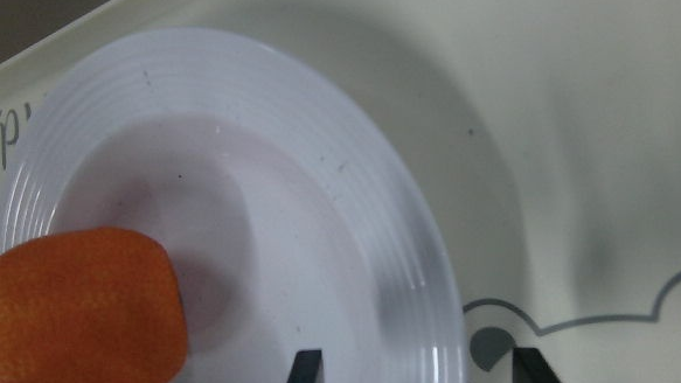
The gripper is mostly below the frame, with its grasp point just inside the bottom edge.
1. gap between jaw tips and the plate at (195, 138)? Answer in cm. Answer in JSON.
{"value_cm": 12.0}
